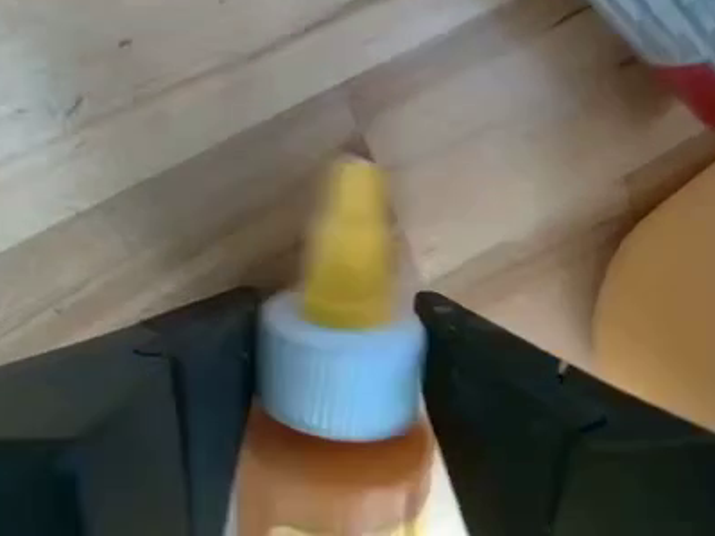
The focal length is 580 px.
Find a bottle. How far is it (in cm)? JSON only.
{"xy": [334, 475], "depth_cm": 8.5}
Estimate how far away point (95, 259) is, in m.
0.103
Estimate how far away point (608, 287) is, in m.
0.120
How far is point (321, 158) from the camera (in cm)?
10.7
